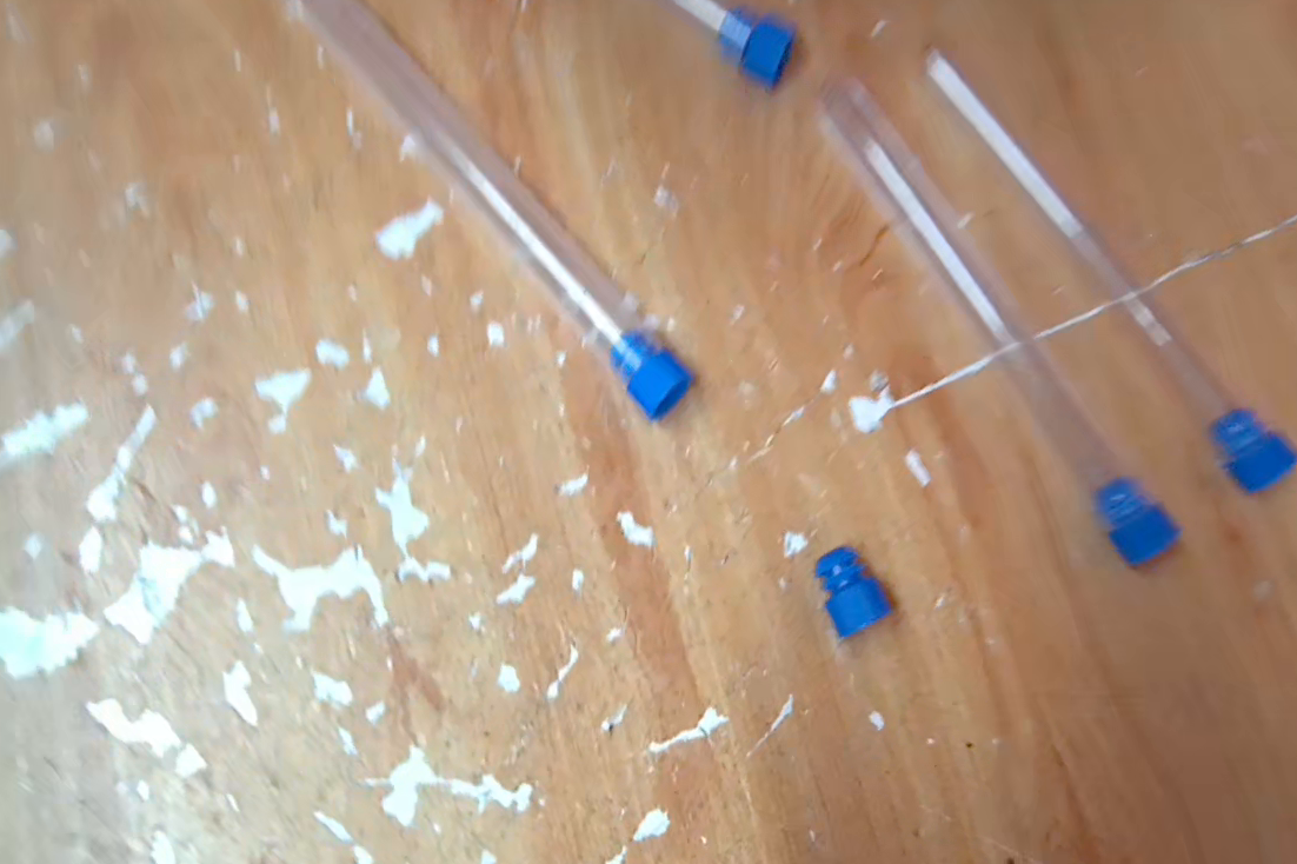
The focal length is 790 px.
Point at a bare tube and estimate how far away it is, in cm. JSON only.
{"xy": [900, 188], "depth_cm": 24.5}
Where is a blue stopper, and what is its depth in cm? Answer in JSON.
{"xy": [853, 591], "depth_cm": 20.9}
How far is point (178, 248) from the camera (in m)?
0.216
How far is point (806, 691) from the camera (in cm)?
21.6
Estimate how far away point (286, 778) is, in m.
0.197
